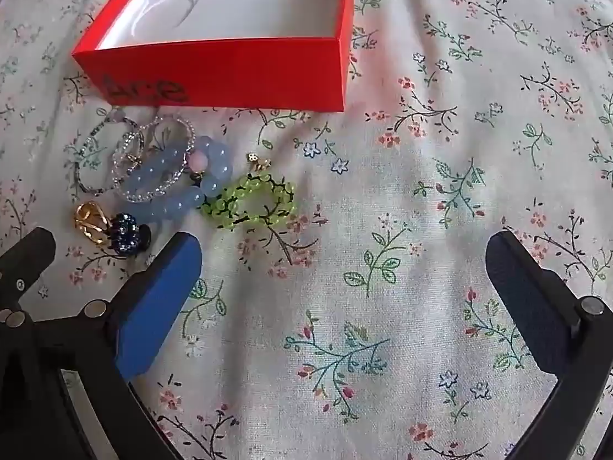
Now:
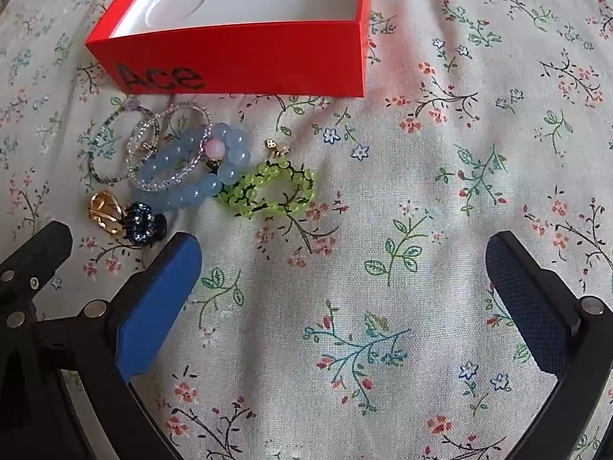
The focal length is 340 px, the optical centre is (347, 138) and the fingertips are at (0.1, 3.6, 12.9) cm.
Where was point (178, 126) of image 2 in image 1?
[162, 138]
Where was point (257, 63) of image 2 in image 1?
[240, 77]
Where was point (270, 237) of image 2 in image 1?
[251, 249]
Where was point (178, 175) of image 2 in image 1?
[162, 187]
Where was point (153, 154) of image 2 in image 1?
[138, 166]
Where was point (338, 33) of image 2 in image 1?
[318, 49]
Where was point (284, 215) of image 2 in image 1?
[265, 227]
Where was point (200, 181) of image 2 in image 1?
[183, 193]
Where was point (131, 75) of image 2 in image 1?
[116, 86]
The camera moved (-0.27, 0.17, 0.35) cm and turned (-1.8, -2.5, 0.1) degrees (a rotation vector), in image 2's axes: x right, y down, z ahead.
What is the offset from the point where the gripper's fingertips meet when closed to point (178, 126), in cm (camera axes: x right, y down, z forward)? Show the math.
Same point in image 1: (162, 138)
Lens distortion: too large to triangulate
Depth by eye ≈ 19.5 cm
Right of the camera ≈ -10.6 cm
Down from the camera ≈ -0.7 cm
From the fingertips = (right, down, depth) - fingertips = (-10.6, -0.7, 19.5) - (0.1, 3.6, 12.9) = (-10.7, -4.3, 6.6) cm
Between the fingers? no
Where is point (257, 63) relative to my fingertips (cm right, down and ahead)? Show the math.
Same point in image 1: (240, 77)
Lens distortion: small
Corrected for the turn = (240, 77) rotated by (1.8, 2.5, -0.1) degrees = (255, 67)
Shift in y = 67 - 63 = 4 px, too small to triangulate
Depth by eye ≈ 17.3 cm
Right of the camera ≈ -4.8 cm
Down from the camera ≈ -4.0 cm
From the fingertips = (right, down, depth) - fingertips = (-4.8, -4.0, 17.3) - (0.1, 3.6, 12.9) = (-4.9, -7.6, 4.4) cm
Between the fingers? no
